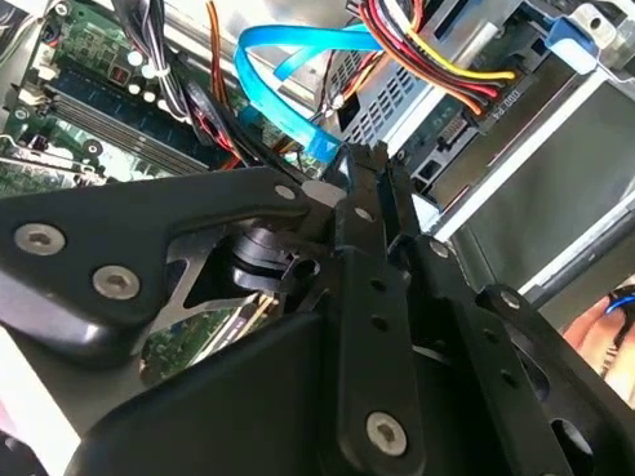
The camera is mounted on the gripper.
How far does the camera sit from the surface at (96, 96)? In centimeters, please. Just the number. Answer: 28.5
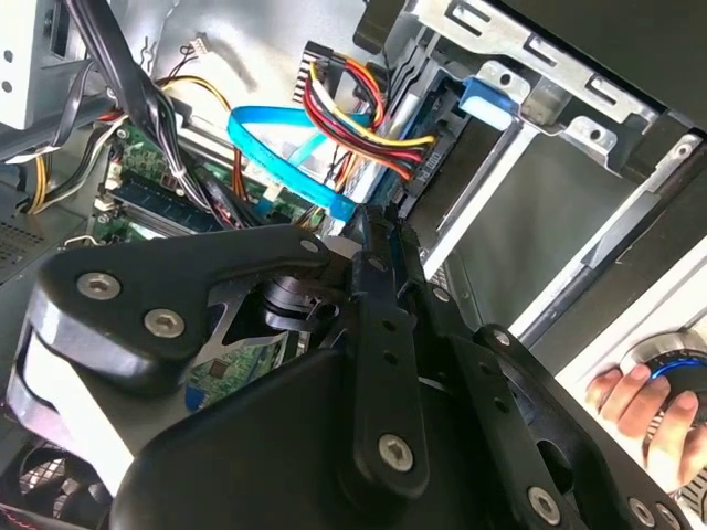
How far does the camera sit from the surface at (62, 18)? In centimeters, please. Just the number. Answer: 26.6
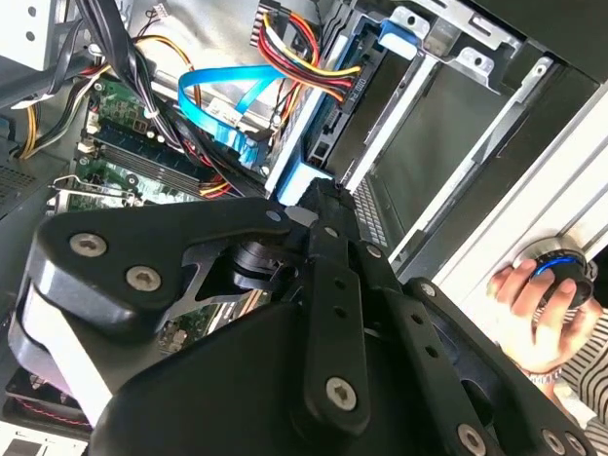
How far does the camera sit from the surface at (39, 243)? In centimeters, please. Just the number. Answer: 6.6
